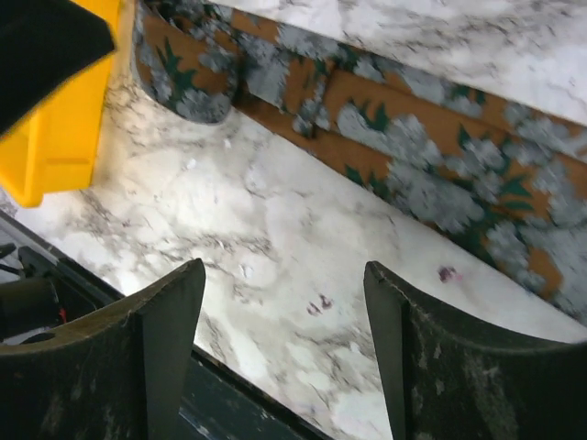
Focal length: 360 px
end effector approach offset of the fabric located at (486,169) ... 0.042 meters
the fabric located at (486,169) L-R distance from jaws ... Right by 0.093 meters
